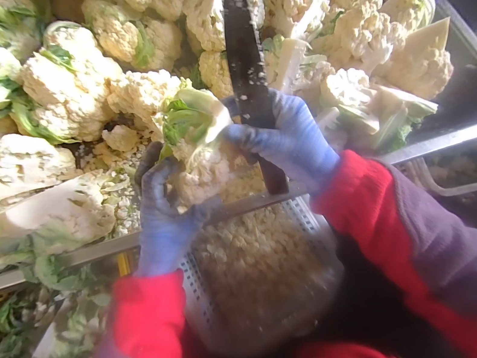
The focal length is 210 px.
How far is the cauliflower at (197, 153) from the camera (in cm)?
23.4
